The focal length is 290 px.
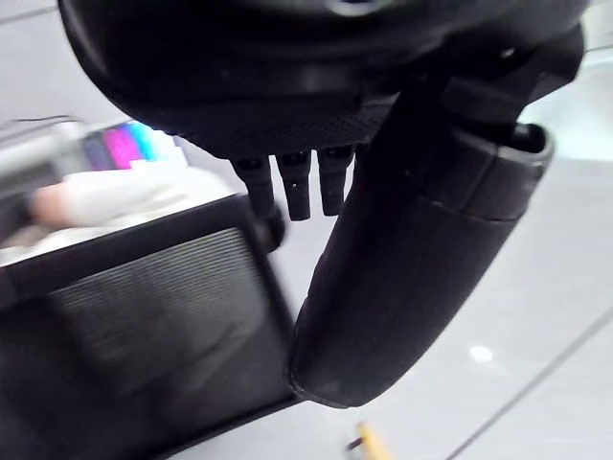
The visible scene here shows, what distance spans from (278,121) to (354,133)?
0.019m

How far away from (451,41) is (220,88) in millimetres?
39

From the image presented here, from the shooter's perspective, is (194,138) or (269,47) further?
(194,138)

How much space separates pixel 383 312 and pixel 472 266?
0.077 ft

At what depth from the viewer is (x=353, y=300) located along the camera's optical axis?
7.5cm

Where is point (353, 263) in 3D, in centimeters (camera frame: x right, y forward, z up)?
(0.8, 7.1, -0.5)

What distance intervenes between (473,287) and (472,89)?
0.044m

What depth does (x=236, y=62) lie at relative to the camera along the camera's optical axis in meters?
0.048

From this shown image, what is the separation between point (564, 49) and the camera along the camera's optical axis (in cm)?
4.5

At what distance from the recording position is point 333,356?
0.088 meters

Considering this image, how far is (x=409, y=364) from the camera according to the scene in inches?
3.45

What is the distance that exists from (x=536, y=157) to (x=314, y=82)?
0.041m

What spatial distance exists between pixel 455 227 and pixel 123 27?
66mm

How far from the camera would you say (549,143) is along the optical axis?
52 mm

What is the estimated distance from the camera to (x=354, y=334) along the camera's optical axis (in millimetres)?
81

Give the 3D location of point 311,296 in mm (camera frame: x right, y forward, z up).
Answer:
(-3, 88, -17)

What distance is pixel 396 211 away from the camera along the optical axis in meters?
0.060

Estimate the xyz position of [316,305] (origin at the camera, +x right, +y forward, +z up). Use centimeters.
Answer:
(-0.1, 8.6, -1.9)

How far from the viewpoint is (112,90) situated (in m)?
0.052

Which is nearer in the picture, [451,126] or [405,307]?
[451,126]

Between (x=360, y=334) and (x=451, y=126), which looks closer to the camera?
(x=451, y=126)
